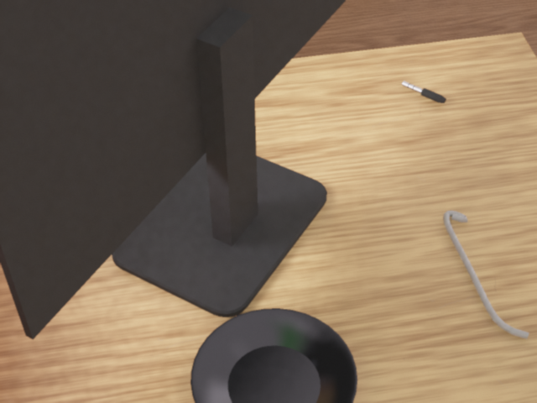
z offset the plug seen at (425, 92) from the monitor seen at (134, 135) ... 15.4 inches
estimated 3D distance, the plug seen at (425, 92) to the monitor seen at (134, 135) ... 20.1 inches
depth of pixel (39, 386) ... 35.3 inches
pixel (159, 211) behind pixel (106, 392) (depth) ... 5.9 inches
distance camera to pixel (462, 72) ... 48.1 inches
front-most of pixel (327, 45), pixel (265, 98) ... pixel (265, 98)
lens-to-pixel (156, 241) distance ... 39.8 inches
